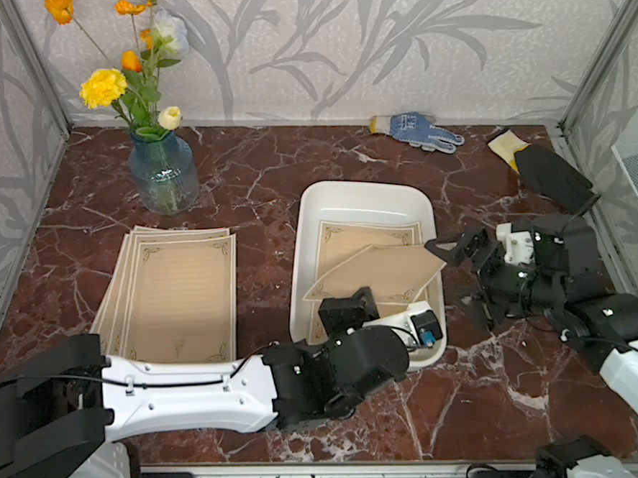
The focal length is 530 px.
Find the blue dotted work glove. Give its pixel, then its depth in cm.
(408, 127), 120.3 cm
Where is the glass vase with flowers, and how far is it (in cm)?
(165, 175), 99.7 cm
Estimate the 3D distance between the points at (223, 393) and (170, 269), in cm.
51.6
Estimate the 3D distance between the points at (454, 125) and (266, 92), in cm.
44.3
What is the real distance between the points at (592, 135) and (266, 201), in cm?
75.3
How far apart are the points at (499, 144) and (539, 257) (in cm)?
61.0
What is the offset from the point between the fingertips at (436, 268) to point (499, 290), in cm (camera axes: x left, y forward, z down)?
-5.2, -10.3, 0.9
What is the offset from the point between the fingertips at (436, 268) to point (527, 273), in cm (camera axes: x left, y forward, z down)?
-8.1, -11.9, -1.6
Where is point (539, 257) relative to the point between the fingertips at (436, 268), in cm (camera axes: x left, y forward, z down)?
-7.9, -15.6, -4.2
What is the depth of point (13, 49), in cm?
106.2
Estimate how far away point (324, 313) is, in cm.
69.1
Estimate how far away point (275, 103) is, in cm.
123.5
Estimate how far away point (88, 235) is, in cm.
104.4
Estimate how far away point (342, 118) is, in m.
1.275
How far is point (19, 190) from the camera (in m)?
1.095
